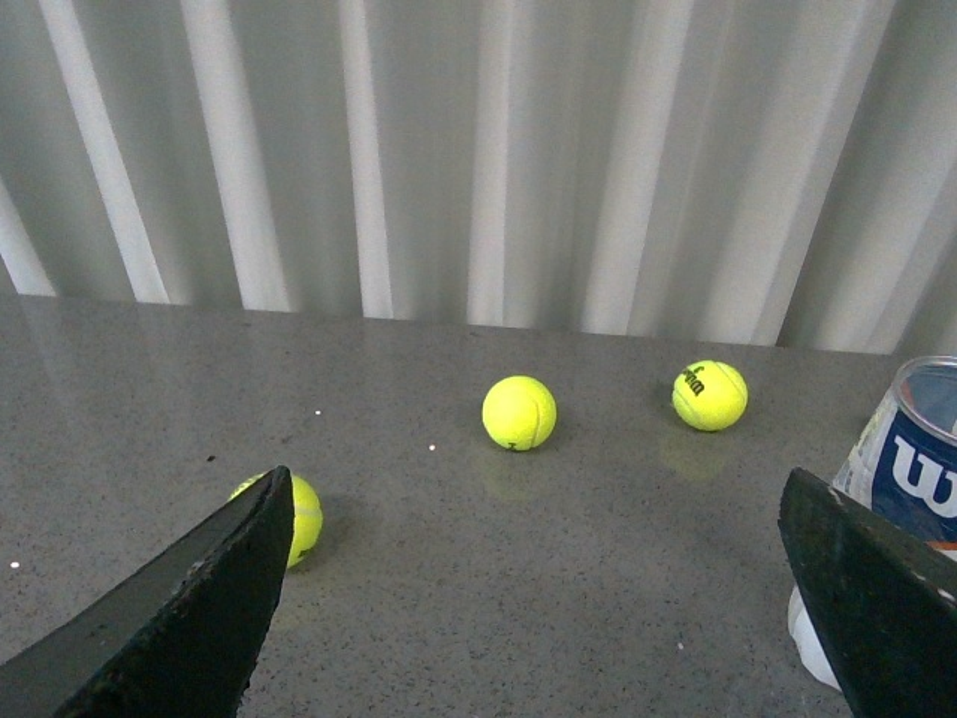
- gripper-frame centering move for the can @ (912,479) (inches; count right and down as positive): 8.0, 4.8
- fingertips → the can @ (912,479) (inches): 10.9
